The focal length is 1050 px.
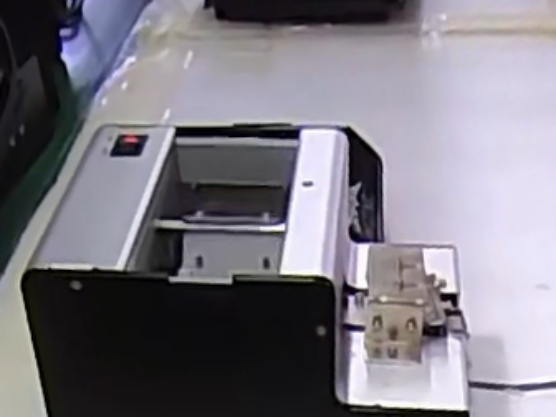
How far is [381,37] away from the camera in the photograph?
93.6 cm

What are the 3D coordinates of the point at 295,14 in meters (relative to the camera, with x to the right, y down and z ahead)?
(0.016, -0.179, 0.977)

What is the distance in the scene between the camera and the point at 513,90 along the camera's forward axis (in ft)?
2.828

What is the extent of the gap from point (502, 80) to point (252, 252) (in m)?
0.467

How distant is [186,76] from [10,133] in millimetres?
188

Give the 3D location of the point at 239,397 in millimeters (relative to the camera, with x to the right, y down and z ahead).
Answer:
(-16, 80, 440)

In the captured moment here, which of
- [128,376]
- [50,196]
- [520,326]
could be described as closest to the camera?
[128,376]

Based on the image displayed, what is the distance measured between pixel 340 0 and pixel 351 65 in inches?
3.63

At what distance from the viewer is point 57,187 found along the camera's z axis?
0.719m

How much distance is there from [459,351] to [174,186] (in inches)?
6.23

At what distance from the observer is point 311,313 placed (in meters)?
0.405

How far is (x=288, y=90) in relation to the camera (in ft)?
2.863

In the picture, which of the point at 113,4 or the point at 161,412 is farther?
the point at 113,4

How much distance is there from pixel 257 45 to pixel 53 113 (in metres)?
0.202

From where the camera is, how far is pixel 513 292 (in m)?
0.617

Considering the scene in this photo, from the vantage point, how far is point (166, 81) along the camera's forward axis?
0.914 metres

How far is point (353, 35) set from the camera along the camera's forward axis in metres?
0.942

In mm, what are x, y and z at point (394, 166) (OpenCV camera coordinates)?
(87, -31, 787)

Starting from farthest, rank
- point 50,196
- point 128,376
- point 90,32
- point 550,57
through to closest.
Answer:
1. point 90,32
2. point 550,57
3. point 50,196
4. point 128,376

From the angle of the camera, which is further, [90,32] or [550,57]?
[90,32]

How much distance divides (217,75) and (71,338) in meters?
0.515

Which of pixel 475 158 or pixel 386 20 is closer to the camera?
pixel 475 158

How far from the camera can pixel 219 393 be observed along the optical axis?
439mm
